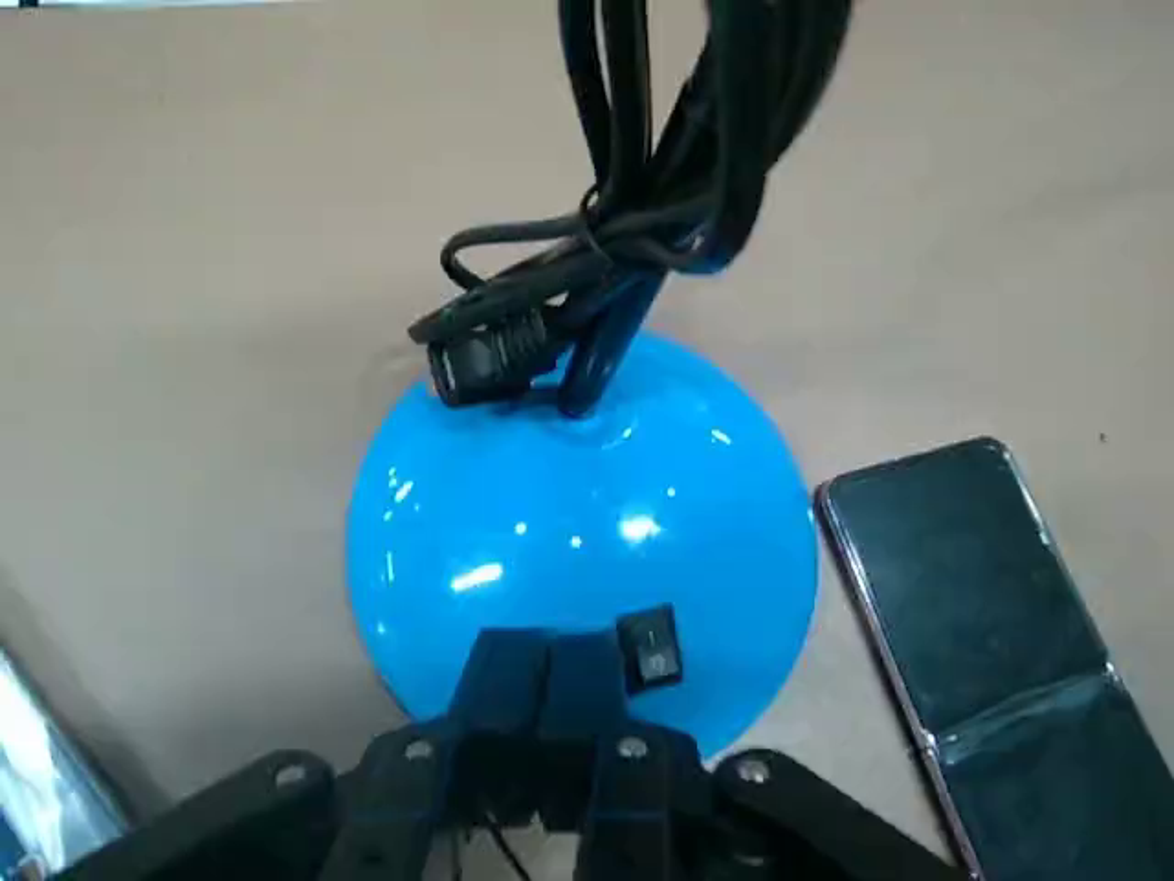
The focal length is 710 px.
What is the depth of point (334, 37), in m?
0.26
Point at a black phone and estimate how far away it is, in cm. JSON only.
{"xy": [971, 645], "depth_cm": 21.8}
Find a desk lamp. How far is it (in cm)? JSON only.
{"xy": [589, 531], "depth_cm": 21.3}
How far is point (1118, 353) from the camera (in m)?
0.28
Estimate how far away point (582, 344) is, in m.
0.16
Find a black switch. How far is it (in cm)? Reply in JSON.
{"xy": [652, 648], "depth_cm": 17.3}
